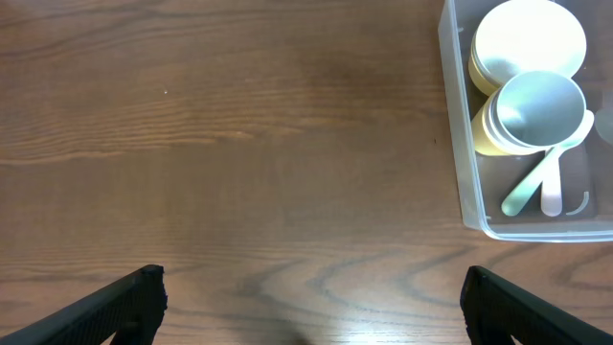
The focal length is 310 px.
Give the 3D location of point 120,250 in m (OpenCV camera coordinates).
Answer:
(-0.287, 0.119, 0.471)

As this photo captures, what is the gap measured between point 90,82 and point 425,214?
1.916ft

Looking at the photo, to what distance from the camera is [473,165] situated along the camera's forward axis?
0.324 meters

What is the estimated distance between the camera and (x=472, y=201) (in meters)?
0.333

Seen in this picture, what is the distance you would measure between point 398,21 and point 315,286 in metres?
0.402

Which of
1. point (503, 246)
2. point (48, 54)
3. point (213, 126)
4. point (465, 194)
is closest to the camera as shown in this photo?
point (465, 194)

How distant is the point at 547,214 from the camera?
38.8 cm

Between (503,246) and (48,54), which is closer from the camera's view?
(503,246)

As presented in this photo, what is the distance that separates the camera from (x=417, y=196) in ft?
1.372

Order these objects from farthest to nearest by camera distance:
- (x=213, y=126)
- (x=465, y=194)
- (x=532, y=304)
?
(x=213, y=126) → (x=465, y=194) → (x=532, y=304)

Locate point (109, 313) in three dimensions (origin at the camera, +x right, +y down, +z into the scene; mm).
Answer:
(-45, 32, 70)

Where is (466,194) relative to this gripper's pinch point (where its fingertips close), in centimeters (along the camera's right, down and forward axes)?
(18.7, -0.9, 26.8)

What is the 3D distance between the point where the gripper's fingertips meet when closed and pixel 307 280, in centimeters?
34.6

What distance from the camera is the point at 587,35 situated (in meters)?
0.417

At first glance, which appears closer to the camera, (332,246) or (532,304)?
(532,304)

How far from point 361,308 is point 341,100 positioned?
0.948ft

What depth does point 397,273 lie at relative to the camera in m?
0.407

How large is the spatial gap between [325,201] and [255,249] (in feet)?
0.394

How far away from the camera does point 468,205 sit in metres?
0.356

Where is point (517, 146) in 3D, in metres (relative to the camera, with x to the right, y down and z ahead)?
(0.206, -0.026, 0.302)

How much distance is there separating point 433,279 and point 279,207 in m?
0.226

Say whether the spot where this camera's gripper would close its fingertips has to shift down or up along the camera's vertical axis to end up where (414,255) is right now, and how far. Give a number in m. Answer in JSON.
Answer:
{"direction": "down", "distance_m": 0.074}

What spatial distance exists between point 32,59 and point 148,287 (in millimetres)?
698

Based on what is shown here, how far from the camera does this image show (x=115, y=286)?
0.076 meters

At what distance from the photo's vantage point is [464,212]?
384 mm

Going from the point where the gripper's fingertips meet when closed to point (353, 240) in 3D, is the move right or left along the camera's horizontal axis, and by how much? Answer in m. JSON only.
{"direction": "right", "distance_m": 0.063}
